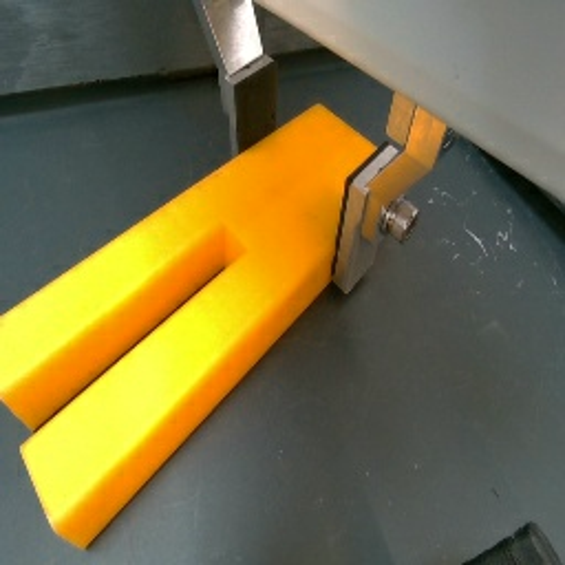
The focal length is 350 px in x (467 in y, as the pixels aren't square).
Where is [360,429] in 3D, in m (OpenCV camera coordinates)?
(0.028, 0.036, 0.114)

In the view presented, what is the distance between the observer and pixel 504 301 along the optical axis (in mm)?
145

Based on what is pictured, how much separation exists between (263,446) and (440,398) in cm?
6.4

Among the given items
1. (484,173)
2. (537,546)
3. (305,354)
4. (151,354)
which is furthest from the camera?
(484,173)

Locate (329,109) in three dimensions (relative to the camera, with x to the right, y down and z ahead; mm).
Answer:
(32, -78, 205)

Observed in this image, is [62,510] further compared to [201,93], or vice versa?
[201,93]

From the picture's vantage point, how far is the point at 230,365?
4.05 inches

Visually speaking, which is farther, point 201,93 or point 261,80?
point 201,93

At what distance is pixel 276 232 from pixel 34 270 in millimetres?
96

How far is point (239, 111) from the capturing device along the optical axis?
132 millimetres

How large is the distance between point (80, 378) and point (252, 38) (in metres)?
0.11

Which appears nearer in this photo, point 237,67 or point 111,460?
point 111,460

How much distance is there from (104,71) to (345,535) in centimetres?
19.7

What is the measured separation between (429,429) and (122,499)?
0.10 metres

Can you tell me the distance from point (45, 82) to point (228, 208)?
0.415 feet

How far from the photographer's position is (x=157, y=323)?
0.381 feet

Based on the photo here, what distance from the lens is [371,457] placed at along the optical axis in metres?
0.11

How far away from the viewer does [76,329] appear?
3.82 inches

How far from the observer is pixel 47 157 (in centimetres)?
16.4

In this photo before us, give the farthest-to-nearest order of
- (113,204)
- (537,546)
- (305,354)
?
(113,204)
(305,354)
(537,546)

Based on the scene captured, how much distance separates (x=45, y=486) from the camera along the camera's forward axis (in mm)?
80

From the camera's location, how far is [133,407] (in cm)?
9.0

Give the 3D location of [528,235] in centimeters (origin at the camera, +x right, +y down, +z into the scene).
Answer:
(12.3, -1.8, 16.6)
